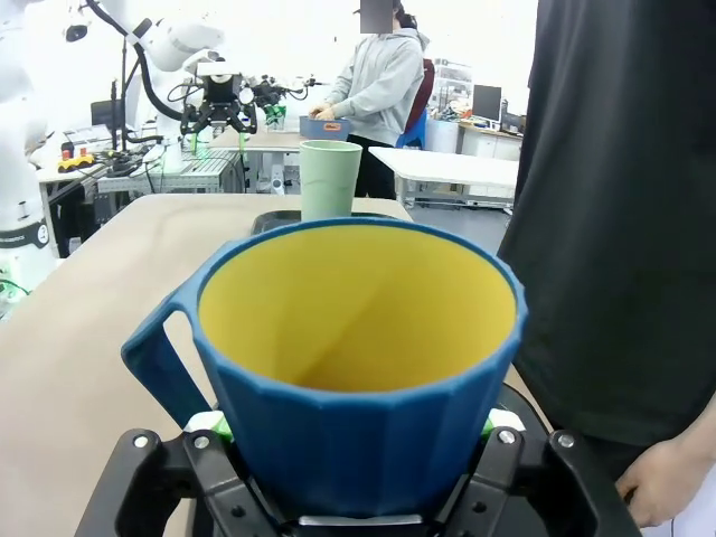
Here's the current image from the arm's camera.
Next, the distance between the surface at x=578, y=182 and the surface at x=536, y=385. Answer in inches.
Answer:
Around 8.3 inches.
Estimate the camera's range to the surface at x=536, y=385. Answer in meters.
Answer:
Approximately 0.386 meters.
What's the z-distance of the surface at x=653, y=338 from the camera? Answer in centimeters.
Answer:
I'd say 27.7 centimeters.
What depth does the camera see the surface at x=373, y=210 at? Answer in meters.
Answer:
Maybe 0.817 meters.
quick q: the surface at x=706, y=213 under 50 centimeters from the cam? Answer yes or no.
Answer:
Yes
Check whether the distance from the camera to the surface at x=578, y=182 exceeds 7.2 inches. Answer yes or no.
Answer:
Yes
